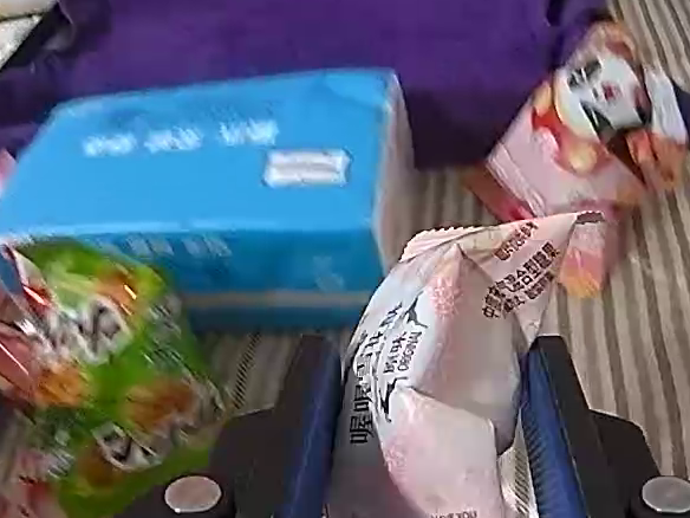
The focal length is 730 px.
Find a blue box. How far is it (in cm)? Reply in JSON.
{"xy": [268, 193], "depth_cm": 22.5}
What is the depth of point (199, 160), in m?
0.240
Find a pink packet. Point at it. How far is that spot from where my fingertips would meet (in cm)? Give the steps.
Where the fingertips would meet: pixel (437, 374), depth ≈ 12.9 cm
Pink packet: pixel (431, 380), depth ≈ 10.2 cm
Ahead = object depth − fingertip depth = 10.2 − 12.9 = -2.7 cm
Right of the fingertips ≈ -0.1 cm
Down from the fingertips ≈ -0.7 cm
Total distance = √(ahead² + right² + down²) = √((-2.7)² + (-0.1)² + (-0.7)²) = 2.8 cm
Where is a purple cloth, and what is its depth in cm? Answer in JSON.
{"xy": [472, 6], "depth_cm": 40.7}
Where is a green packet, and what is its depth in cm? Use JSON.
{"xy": [130, 412], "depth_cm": 16.9}
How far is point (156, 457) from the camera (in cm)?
17.9
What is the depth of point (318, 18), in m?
0.423
